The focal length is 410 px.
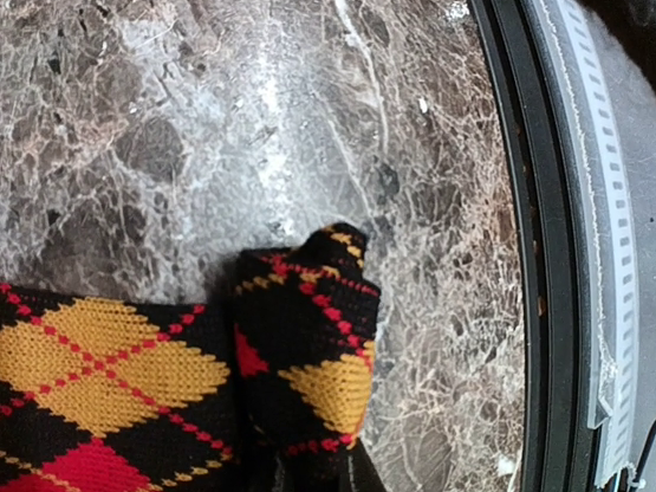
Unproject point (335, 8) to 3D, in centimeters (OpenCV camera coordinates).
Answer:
(0.3, -7.7, 11.7)

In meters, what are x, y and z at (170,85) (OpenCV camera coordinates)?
(-0.040, -0.041, 0.092)

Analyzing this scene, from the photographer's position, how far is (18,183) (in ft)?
0.243

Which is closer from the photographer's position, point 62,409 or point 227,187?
point 62,409

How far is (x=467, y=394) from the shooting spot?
0.131 meters

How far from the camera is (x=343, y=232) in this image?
84 mm

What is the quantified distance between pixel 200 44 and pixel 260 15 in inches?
0.85

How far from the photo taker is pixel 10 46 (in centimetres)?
7.2

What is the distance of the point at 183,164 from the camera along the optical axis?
93 millimetres

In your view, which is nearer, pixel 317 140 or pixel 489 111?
pixel 317 140

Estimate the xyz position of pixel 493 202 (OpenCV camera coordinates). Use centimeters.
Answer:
(6.2, -1.6, 14.3)

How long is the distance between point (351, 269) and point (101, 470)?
0.071 m

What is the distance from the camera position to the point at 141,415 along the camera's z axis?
2.96 inches

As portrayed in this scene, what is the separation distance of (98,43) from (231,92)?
3.9 centimetres

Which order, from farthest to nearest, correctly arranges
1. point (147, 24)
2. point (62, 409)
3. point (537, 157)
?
1. point (537, 157)
2. point (147, 24)
3. point (62, 409)

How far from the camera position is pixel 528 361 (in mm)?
149

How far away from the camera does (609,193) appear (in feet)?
0.618

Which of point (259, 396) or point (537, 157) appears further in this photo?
point (537, 157)

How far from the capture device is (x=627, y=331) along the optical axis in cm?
19.2

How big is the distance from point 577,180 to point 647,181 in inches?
4.61

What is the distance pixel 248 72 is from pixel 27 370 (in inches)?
3.62

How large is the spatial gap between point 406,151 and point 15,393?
4.90 inches

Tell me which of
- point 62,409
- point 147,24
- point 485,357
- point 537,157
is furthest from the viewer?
point 537,157
